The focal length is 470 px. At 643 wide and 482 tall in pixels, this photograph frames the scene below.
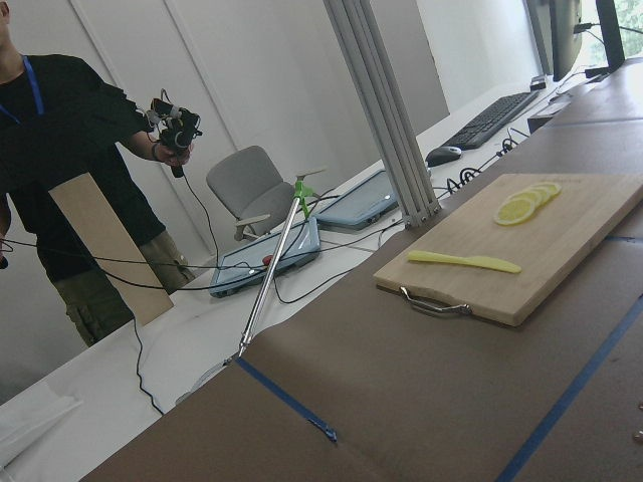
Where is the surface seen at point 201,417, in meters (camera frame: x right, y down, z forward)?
(-0.150, 0.217, 0.582)

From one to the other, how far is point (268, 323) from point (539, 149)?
62.4cm

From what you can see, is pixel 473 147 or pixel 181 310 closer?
pixel 181 310

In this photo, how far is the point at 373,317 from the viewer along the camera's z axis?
618mm

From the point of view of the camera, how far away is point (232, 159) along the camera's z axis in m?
2.269

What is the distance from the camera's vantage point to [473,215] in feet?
2.356

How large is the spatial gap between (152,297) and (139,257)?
0.356ft

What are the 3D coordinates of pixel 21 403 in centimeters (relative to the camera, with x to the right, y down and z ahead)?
(-60.9, 32.4, 94.2)

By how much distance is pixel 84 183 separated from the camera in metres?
1.070

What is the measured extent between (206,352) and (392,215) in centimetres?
54.8

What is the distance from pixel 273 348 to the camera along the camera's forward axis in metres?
0.648

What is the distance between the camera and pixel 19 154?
991 mm

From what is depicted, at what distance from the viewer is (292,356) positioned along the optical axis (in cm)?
61.5

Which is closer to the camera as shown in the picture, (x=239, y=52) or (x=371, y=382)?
(x=371, y=382)

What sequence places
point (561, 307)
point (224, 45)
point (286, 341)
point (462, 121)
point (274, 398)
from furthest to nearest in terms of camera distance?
point (224, 45)
point (462, 121)
point (286, 341)
point (274, 398)
point (561, 307)

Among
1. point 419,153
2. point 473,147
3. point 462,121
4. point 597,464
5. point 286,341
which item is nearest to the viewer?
point 597,464

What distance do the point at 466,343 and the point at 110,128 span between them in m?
0.950

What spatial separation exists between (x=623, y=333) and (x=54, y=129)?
1100 millimetres

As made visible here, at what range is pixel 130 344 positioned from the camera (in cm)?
111.6

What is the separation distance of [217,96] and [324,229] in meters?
1.559

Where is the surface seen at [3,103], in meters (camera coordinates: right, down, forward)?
(-0.861, -0.378, 1.255)

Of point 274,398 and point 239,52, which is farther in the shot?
point 239,52

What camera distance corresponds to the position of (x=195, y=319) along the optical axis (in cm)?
109.1
